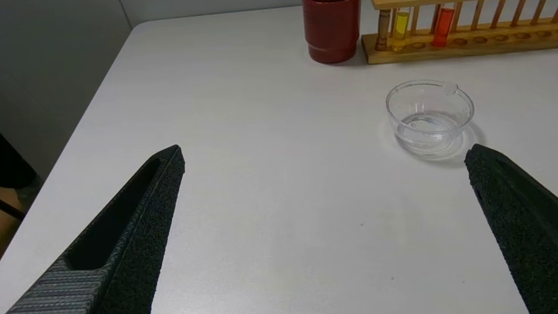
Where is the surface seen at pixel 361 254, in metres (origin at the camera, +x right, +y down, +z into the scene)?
(0.071, 0.082, 0.304)

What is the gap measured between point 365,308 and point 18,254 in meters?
0.323

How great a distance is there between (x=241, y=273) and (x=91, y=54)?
0.667 meters

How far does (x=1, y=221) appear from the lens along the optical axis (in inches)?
56.01

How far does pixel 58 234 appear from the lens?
1.194ft

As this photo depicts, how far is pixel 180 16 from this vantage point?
2.320 ft

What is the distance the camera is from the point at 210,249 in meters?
0.328

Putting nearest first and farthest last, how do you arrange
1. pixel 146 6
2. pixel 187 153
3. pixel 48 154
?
pixel 187 153 → pixel 146 6 → pixel 48 154

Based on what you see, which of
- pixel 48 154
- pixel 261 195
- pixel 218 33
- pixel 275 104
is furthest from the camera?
pixel 48 154

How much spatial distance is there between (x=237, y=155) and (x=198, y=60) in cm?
23.8

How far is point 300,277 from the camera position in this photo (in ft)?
0.974

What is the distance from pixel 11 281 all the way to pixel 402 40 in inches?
20.57

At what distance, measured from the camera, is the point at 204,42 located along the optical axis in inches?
24.30

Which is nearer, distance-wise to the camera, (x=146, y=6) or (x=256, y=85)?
(x=256, y=85)

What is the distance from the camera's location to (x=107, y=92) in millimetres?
548

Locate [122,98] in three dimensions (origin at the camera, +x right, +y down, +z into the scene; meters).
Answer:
(-0.220, -0.082, 0.530)

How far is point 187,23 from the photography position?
679 mm

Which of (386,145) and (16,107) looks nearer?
(386,145)

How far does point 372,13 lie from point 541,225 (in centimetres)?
59.2

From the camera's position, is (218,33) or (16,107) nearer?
(218,33)

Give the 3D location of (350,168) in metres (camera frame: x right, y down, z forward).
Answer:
(0.075, 0.012, 0.376)

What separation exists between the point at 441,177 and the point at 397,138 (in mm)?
69

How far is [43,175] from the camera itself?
1078mm
